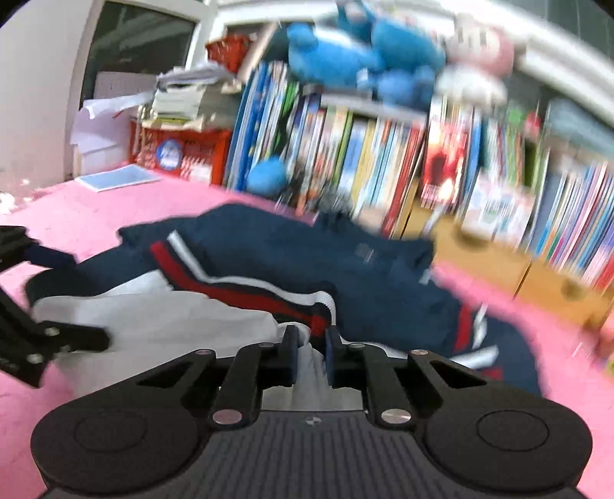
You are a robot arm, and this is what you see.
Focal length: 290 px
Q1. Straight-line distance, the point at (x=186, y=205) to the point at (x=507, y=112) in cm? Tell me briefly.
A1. About 63.5 cm.

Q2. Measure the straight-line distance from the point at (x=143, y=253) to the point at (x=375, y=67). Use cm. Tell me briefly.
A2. That's roughly 48.8 cm.

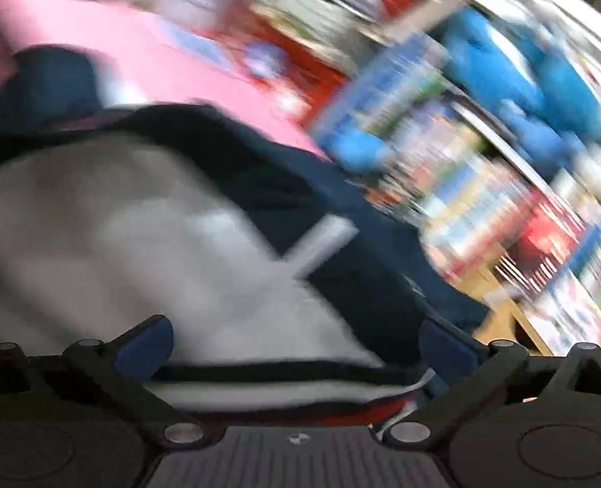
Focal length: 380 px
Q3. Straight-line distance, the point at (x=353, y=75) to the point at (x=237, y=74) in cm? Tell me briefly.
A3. About 24.5 cm.

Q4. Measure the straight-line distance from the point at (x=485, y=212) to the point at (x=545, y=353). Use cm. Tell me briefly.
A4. That's roughly 23.4 cm.

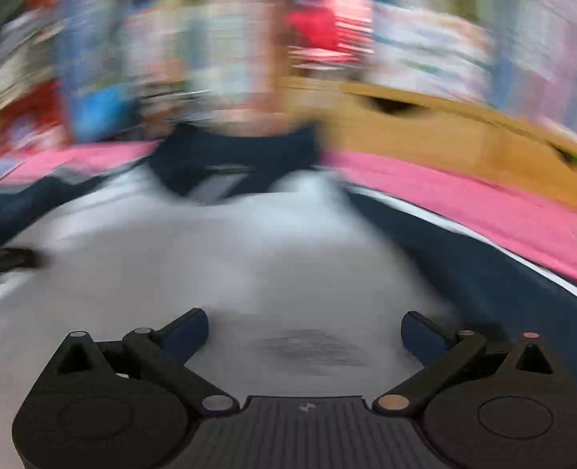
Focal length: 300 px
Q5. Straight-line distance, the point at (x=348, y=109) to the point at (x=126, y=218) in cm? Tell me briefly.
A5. About 23.9 cm.

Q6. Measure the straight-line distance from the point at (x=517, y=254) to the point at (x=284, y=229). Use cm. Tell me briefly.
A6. That's roughly 19.3 cm.

